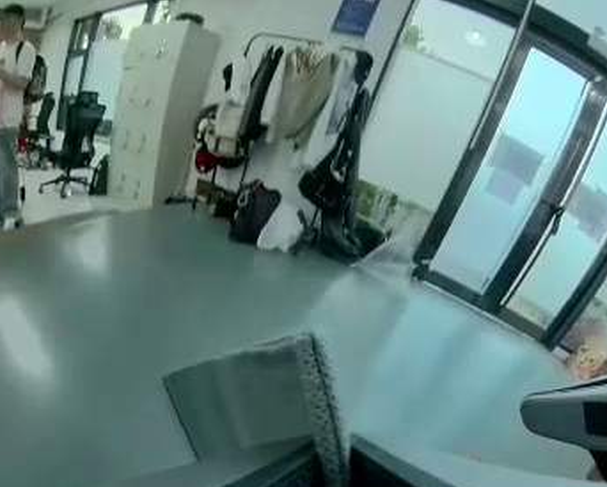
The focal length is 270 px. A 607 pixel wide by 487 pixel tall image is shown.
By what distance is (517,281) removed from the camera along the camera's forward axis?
206.7cm

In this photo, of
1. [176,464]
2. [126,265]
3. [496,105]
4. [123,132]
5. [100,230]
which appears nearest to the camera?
[176,464]

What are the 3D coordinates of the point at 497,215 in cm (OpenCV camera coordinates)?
(172.5, -32.1, 209.3)

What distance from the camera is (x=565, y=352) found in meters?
1.84

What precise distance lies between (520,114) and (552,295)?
1.72m

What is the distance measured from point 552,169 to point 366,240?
1.86 meters

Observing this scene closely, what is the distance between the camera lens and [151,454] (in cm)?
53.0

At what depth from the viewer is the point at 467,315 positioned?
81.43 inches

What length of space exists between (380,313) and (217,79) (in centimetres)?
265.5

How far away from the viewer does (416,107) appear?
87.65 inches

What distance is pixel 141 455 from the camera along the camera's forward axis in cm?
51.6

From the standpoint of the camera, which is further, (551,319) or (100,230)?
(551,319)

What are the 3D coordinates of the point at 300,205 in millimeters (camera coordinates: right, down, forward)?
(-24, -316, 2262)

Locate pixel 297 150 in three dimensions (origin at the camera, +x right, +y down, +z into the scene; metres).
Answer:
(-0.051, -0.681, 1.985)

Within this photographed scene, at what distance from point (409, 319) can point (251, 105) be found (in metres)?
1.96

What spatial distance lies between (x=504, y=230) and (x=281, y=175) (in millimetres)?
2072

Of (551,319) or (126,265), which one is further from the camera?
(551,319)

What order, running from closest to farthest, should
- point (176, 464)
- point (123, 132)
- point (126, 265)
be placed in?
point (176, 464) → point (126, 265) → point (123, 132)

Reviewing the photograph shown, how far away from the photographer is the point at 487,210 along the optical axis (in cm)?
212.7

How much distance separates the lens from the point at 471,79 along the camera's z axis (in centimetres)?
198.0

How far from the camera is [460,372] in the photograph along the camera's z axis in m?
1.24

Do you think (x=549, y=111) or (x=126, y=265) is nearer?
(x=126, y=265)

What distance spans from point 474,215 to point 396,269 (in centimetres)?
90.6
